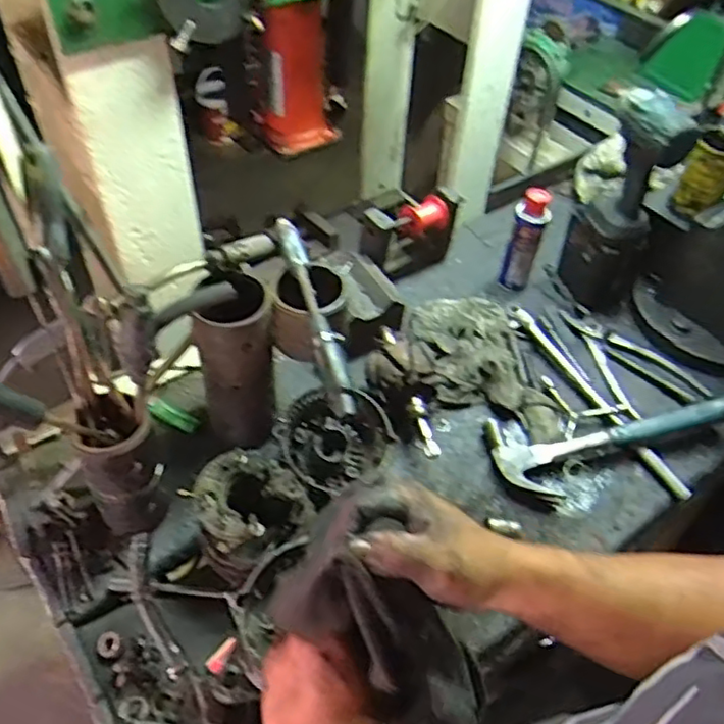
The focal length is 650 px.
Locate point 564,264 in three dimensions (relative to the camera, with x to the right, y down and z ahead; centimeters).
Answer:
(34.1, -16.4, 110.4)

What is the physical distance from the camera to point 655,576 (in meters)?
0.467

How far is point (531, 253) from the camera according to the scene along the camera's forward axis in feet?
3.343

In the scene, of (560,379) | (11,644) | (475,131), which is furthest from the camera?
(11,644)

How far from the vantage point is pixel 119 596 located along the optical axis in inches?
28.64

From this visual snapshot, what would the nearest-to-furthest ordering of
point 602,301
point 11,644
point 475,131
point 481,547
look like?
point 481,547, point 602,301, point 475,131, point 11,644

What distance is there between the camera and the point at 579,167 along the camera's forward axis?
125.8cm

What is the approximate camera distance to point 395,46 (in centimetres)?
138.5

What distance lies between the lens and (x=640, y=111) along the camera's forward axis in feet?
2.799

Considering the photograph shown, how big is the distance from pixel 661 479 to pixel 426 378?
333 millimetres

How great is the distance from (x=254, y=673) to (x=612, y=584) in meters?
0.304

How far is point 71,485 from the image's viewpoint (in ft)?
2.603

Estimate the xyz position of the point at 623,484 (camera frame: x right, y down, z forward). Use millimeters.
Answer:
(339, 159, 850)

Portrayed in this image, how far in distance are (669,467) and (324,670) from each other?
0.600 m

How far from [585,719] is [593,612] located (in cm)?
9.6

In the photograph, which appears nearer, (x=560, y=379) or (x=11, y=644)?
(x=560, y=379)

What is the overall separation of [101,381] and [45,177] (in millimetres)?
211

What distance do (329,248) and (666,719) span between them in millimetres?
1137

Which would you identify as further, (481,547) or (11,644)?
(11,644)

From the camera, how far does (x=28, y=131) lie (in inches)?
23.51

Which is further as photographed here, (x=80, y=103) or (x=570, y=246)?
(x=570, y=246)

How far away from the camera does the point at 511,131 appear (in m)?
1.562

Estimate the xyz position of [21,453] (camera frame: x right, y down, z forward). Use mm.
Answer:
(-428, 115, 825)
